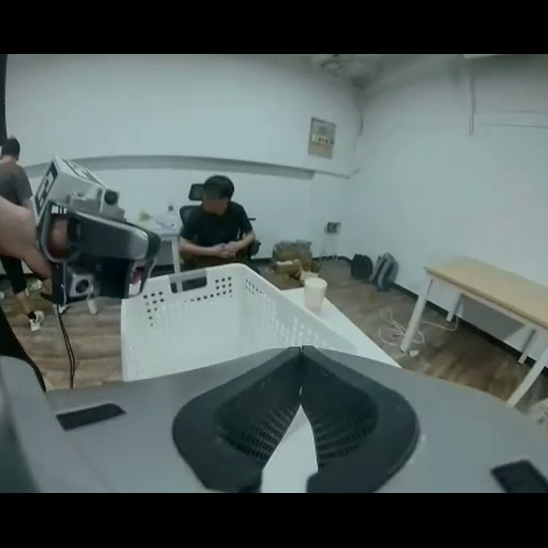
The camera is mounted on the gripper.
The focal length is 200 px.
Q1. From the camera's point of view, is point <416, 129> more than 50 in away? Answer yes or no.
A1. Yes

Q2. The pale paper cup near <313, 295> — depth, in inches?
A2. About 26.0 in

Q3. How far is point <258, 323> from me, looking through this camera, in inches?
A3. About 17.8 in

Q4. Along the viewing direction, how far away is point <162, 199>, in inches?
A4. About 91.1 in

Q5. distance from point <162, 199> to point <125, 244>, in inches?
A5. About 104.8 in

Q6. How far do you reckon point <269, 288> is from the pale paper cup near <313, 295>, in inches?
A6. About 12.0 in

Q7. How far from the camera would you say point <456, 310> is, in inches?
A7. About 66.6 in

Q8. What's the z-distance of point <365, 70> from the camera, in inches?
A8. About 75.3 in

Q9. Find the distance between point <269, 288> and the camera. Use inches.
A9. About 15.5 in

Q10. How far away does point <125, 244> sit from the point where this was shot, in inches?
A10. About 6.1 in

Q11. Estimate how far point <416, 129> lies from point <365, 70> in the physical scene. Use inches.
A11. About 51.7 in

